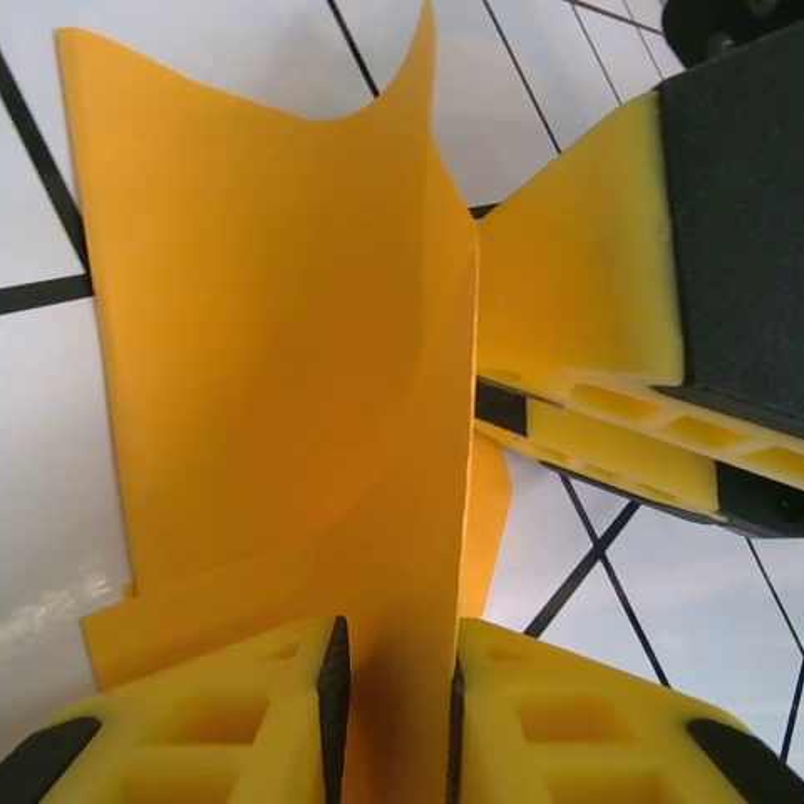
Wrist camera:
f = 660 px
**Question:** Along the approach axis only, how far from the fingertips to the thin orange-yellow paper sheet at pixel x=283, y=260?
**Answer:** roughly 6.5 centimeters

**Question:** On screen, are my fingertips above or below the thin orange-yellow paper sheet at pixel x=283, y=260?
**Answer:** below

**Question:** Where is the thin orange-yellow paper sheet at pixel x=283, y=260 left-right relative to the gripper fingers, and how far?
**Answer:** 2.2 centimeters left

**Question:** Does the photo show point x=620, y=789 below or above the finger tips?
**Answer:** below

